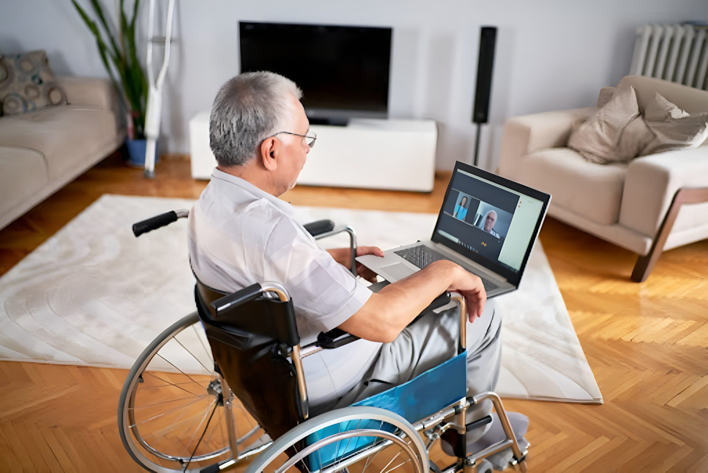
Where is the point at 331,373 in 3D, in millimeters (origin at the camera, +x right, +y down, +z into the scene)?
(-49, 292, 1230)

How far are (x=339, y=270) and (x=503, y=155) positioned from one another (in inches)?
94.4

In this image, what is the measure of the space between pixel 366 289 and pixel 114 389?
46.5 inches

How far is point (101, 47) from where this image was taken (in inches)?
149

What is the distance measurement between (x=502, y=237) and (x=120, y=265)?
1804 millimetres

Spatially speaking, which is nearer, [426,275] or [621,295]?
[426,275]

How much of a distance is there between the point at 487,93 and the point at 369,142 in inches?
31.2

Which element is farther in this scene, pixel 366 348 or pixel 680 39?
pixel 680 39

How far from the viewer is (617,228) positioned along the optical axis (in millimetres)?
2619

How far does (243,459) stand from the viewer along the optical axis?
153cm

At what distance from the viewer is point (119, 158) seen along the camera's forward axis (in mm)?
4113

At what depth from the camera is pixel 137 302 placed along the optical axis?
2328 millimetres

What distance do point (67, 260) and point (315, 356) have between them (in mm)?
1882

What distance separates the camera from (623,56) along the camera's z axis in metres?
3.31

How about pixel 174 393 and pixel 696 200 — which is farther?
pixel 696 200

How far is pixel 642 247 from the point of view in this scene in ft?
8.25

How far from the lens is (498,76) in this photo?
375 centimetres

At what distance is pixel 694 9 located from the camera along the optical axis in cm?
309

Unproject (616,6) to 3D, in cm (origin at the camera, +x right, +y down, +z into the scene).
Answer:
(156, -137, 343)

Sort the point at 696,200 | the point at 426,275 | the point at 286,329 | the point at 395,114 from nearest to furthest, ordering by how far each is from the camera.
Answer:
1. the point at 286,329
2. the point at 426,275
3. the point at 696,200
4. the point at 395,114

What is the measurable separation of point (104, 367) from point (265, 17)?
264cm

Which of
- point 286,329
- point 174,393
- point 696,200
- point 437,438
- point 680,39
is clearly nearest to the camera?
point 286,329

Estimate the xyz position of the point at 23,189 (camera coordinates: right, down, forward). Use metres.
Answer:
(-1.62, -0.23, 2.83)
